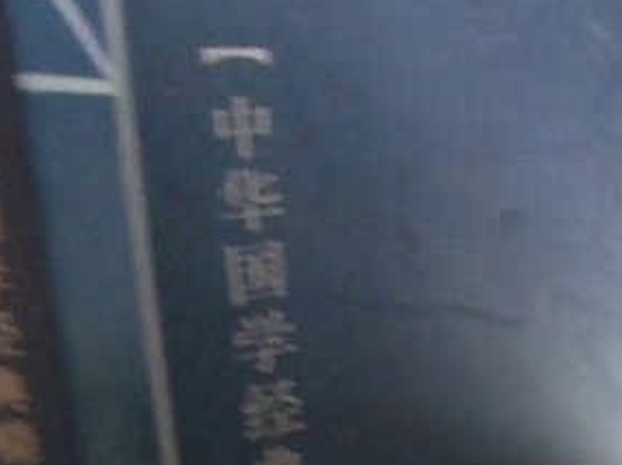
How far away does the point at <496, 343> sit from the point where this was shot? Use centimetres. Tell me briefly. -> The distance from the camera to the point at <496, 343> is 7.2 centimetres.
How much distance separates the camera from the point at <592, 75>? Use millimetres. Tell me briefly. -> The point at <592, 75> is at a depth of 75 millimetres.
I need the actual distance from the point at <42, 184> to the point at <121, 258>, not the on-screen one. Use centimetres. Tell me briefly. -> Measured in 3D, the distance from the point at <42, 184> to the point at <121, 258> is 0.6 centimetres.
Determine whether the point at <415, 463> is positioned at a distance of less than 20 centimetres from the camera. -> yes
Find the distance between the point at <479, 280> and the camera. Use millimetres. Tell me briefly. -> In this image, the depth of the point at <479, 280> is roughly 70 millimetres.
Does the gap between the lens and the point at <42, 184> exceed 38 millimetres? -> yes
